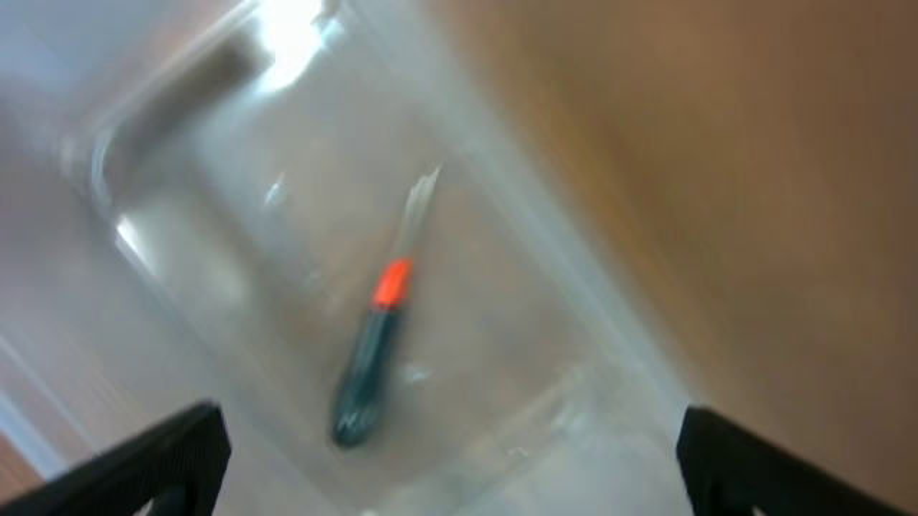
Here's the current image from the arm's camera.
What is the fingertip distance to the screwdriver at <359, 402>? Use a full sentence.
The distance separating the screwdriver at <359, 402> from the fingertips is 0.169m.
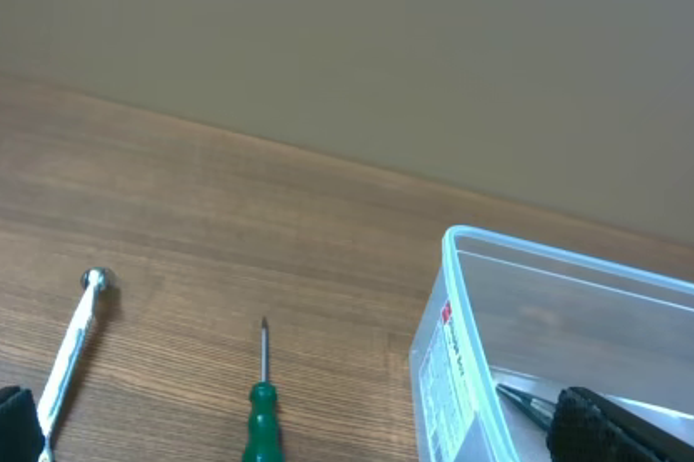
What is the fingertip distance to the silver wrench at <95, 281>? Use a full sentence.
The distance separating the silver wrench at <95, 281> from the fingertips is 0.269m.
